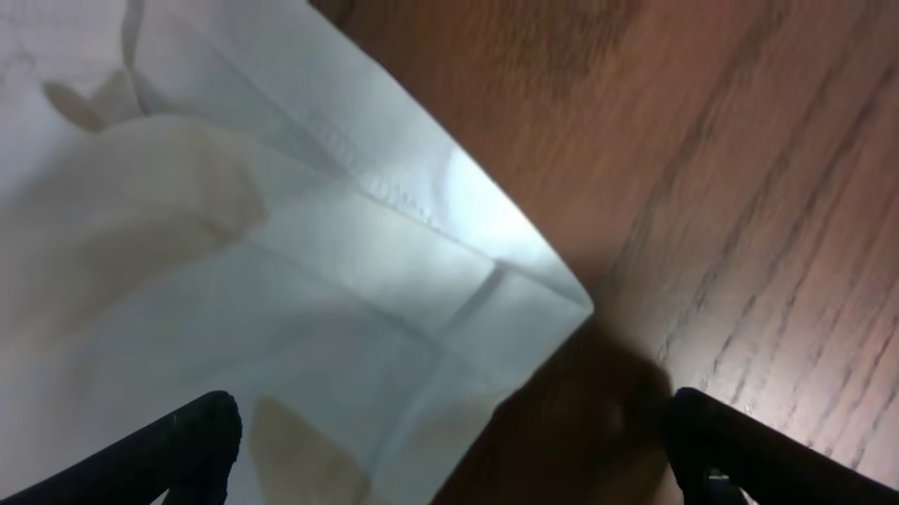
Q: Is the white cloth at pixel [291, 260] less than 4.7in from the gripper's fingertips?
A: Yes
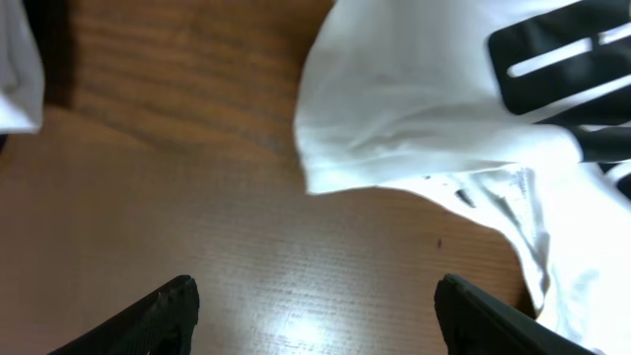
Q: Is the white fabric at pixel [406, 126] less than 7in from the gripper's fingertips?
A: Yes
